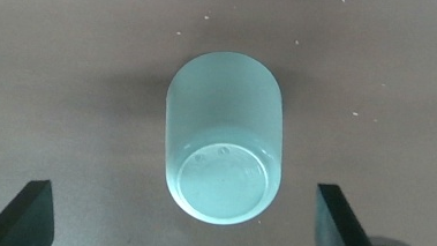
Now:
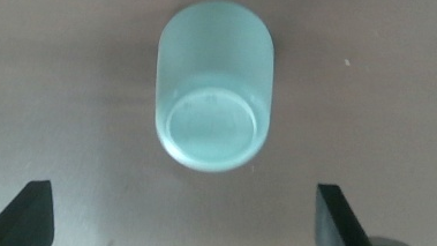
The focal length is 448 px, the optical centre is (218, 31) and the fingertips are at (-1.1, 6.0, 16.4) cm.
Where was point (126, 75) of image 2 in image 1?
[133, 125]
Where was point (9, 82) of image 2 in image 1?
[14, 130]
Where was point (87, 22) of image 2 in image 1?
[96, 71]
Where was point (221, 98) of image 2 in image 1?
[233, 152]
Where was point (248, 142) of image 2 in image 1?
[260, 196]
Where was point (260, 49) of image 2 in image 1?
[270, 101]
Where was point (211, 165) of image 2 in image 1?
[221, 219]
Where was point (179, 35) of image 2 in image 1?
[190, 86]
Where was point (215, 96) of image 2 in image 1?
[227, 149]
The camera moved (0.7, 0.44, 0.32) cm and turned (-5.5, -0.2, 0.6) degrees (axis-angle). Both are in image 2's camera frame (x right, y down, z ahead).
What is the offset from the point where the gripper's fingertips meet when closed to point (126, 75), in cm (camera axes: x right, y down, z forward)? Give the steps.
Match in image 1: (133, 125)
Lens distortion: small
Without the rotation = (133, 125) rotated by (5.5, 0.2, -0.6) degrees = (137, 82)
Parallax in x = 137 - 126 = 11 px
Pixels from centre = 137 - 218 = -81 px
Depth = (focal length * move right - pixels from centre * move ahead) / parallax = (448 * 0.7 - (-81) * 0.32) / 11 = (313.6 - (-25.92)) / 11 = 339.52 / 11 = 30.9 cm
Right of the camera = (x - centre x) * depth / focal length = (126 - 218) * 30.9 / 448 = -6.3 cm
Down from the camera = (y - centre y) * depth / focal length = (75 - 31) * 30.9 / 448 = 3.0 cm
From the fingertips = (right, down, depth) - fingertips = (-6.3, 3.0, 30.9) - (-1.1, 6.0, 16.4) = (-5.2, -3.0, 14.5) cm
Would closing now pinch that exact spot? no
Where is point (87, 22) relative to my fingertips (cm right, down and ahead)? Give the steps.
Match in image 1: (96, 71)
Lens distortion: small, but the point shifts too little to triangulate reliably
Estimated depth ≈ 28.8 cm
Right of the camera = (x - centre x) * depth / focal length = (87 - 218) * 28.8 / 448 = -8.4 cm
Down from the camera = (y - centre y) * depth / focal length = (22 - 31) * 28.8 / 448 = -0.6 cm
From the fingertips = (right, down, depth) - fingertips = (-8.4, -0.6, 28.8) - (-1.1, 6.0, 16.4) = (-7.3, -6.6, 12.4) cm
Would closing now pinch that exact spot? no
